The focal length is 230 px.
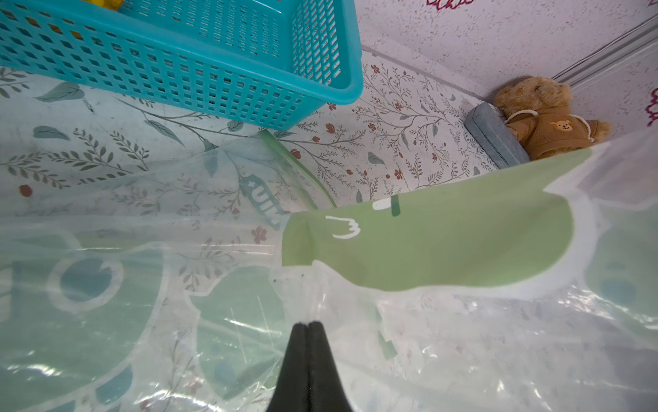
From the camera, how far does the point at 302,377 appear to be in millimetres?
69

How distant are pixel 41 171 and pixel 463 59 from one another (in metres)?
0.689

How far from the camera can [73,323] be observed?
0.163 meters

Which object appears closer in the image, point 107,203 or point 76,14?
point 76,14

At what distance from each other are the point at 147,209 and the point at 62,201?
0.057 m

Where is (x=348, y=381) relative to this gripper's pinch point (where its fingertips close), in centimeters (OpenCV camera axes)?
(3.2, 9.8, 11.0)

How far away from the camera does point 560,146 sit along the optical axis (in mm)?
470

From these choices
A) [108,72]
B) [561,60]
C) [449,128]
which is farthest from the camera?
[561,60]

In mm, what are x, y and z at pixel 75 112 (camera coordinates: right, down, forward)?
(-208, -75, 201)

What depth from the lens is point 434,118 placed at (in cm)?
42.3

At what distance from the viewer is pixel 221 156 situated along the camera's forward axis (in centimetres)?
24.1

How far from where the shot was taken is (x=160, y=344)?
0.584ft

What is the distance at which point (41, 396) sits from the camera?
147 mm

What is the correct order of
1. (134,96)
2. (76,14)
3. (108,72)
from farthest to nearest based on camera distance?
(134,96) > (108,72) > (76,14)

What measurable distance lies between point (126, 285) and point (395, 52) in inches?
21.40

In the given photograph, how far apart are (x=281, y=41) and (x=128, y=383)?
38.3cm

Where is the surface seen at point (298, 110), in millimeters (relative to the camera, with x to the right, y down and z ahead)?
(-14, -87, 227)

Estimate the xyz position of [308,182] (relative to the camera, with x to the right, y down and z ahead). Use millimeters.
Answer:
(-6, -24, 275)

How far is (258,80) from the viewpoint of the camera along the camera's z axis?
185mm

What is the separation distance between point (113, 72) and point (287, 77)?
14.1cm

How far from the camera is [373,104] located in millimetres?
365

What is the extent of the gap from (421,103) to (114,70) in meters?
0.436

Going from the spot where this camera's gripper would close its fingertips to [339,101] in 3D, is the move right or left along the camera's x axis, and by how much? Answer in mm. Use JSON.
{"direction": "right", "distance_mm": 22}

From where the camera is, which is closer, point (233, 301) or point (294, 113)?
point (233, 301)

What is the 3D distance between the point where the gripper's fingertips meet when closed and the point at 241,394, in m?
0.145

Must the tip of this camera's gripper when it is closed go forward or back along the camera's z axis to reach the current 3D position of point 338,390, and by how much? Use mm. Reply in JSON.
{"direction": "back", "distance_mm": 32}

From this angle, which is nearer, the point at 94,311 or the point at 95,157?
the point at 94,311
